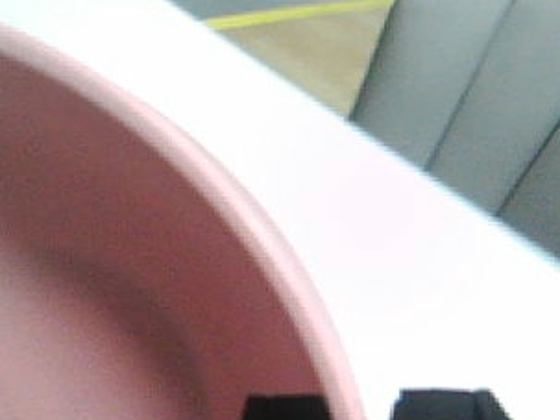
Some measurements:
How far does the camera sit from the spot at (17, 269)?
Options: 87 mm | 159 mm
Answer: 159 mm
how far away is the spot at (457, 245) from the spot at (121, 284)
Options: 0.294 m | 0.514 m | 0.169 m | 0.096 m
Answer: 0.514 m
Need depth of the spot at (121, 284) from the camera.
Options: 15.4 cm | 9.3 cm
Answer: 15.4 cm
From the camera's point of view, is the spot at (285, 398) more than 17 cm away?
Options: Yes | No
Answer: No
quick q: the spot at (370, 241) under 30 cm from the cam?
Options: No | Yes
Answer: No
